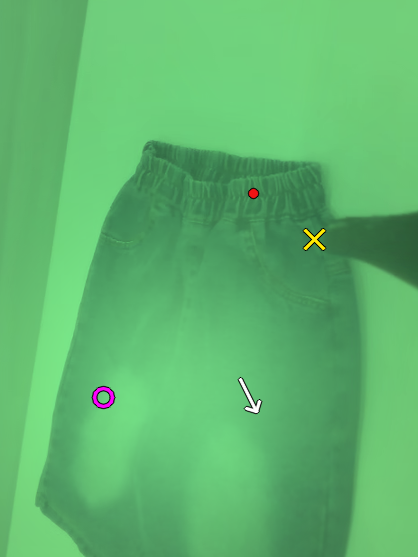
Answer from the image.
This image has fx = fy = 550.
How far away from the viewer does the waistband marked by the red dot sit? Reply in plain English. Maybe 49.4cm.
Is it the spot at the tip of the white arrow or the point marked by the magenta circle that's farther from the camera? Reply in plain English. The point marked by the magenta circle is deeper.
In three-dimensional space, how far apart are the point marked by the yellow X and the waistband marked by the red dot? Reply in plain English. It comes to 7.3cm.
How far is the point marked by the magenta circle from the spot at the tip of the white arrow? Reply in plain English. The distance is about 22.5cm.
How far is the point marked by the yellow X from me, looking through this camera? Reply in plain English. 46.3cm.
